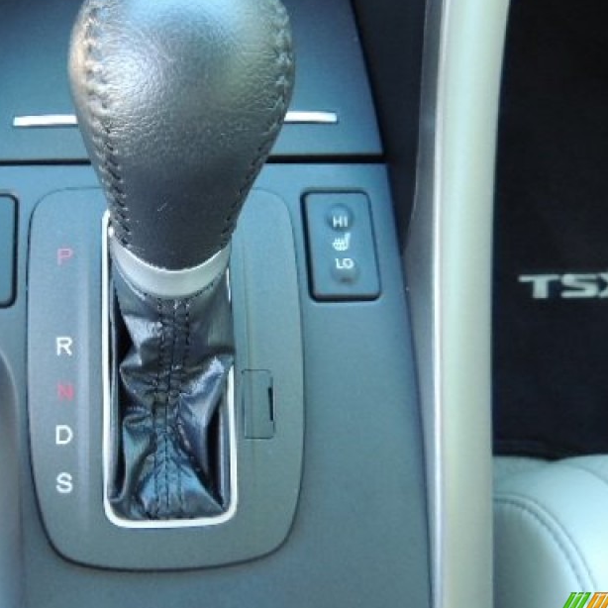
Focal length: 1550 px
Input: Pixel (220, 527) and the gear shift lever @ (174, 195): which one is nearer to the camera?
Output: The gear shift lever @ (174, 195)
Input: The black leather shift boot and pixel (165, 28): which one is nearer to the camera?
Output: Pixel (165, 28)
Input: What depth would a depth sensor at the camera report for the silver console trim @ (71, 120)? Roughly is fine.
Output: 696 mm
